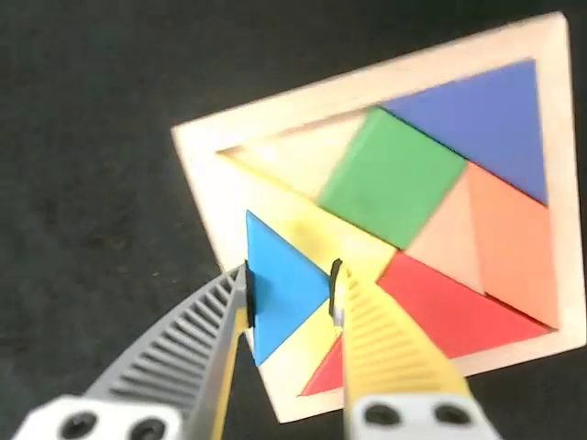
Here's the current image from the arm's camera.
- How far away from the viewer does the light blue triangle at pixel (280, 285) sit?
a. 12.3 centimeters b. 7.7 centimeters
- a
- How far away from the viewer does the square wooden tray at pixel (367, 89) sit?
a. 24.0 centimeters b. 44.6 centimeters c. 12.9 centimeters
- c
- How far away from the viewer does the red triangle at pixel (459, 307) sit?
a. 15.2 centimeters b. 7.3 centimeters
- a
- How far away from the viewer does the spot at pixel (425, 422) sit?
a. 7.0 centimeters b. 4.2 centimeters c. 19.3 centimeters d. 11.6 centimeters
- a
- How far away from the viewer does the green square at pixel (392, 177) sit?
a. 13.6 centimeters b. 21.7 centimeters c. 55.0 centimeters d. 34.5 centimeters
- a
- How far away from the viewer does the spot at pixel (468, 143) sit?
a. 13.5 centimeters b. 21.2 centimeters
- a
